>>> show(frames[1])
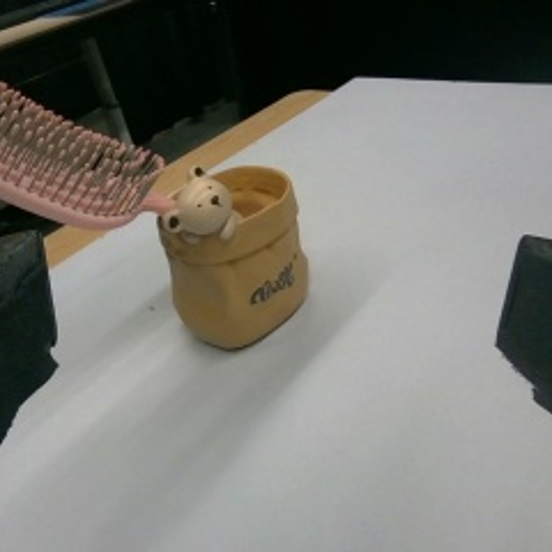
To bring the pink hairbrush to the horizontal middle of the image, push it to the right.
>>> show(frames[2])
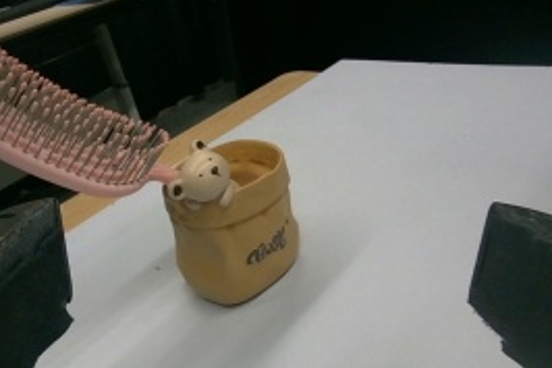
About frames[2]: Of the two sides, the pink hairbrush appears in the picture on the left.
